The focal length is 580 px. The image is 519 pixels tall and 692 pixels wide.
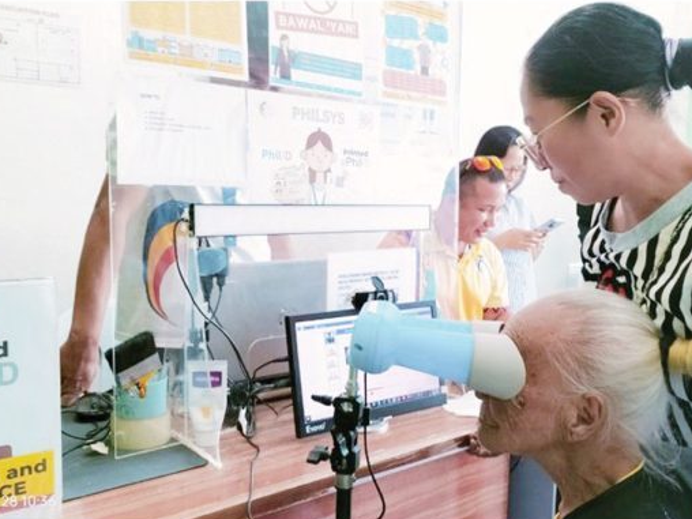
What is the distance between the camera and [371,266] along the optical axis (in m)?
1.82

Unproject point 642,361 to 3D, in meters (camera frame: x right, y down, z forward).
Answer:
(0.45, 0.16, 0.85)

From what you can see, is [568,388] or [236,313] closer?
[568,388]

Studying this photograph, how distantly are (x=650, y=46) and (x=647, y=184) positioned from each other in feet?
0.77

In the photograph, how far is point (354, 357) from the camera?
87cm

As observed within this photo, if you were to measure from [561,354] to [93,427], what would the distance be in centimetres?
120

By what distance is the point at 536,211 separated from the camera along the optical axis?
2.96m

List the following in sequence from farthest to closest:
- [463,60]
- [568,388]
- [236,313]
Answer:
[463,60]
[236,313]
[568,388]

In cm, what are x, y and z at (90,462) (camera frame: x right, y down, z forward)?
(-57, 45, 134)

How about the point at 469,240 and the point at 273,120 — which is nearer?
the point at 273,120

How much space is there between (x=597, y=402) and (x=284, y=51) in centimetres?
124

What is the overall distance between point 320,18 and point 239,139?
448mm

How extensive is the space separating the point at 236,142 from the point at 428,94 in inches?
28.3

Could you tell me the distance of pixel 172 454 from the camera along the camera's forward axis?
4.57 feet

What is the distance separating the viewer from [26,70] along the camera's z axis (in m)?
1.77

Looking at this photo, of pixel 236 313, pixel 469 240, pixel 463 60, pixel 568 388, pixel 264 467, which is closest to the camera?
pixel 568 388

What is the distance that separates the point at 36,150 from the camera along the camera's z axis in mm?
1835

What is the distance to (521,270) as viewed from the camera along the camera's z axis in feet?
8.51

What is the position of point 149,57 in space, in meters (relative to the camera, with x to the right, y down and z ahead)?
(-0.46, -0.48, 1.43)

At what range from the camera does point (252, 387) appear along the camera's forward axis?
1.62m

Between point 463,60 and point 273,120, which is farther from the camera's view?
point 463,60

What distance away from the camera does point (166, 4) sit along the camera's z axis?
143 centimetres

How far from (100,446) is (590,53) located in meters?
1.35
